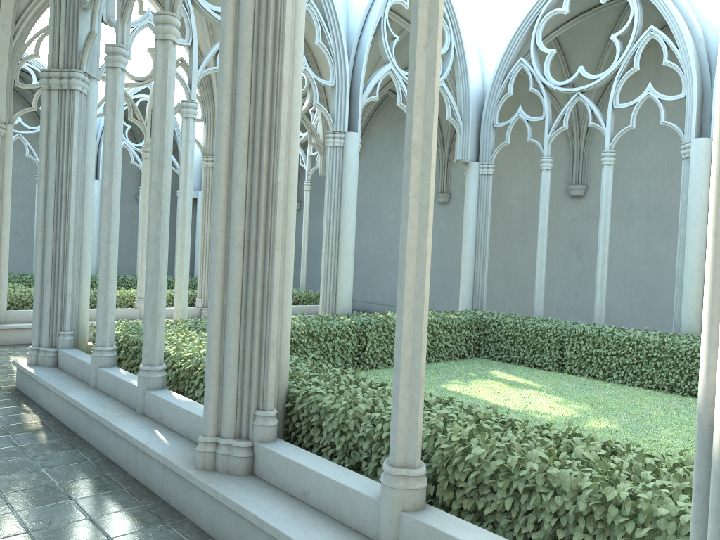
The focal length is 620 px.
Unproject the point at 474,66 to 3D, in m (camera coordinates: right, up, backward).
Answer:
(2.58, 4.59, -14.06)

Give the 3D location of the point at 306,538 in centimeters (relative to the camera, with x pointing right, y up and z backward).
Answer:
(-29, -146, -339)

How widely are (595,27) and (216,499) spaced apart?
556 inches

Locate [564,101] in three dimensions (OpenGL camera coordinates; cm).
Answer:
(531, 438, -1621)

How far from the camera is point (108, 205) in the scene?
6737 millimetres

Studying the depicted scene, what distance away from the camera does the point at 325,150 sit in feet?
54.2

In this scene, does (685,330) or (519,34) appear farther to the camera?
(519,34)

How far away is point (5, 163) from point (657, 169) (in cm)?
1403

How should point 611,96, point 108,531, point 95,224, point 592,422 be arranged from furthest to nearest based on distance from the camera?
point 95,224, point 611,96, point 592,422, point 108,531

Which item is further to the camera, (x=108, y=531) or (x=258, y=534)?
(x=108, y=531)

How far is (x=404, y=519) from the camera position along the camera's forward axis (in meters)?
3.24

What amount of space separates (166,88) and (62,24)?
3152 mm

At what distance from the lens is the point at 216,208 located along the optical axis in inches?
172

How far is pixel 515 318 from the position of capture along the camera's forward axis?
1171cm

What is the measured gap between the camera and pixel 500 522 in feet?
10.8

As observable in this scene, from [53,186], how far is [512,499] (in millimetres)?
6896

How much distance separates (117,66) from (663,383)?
863cm

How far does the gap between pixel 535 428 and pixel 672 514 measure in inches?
49.3

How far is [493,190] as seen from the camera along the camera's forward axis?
18391mm

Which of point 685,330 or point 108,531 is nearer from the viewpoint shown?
point 108,531

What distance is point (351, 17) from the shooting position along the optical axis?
11.5 m

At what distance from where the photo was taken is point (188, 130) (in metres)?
9.05

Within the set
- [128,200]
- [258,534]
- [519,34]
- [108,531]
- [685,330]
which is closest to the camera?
[258,534]
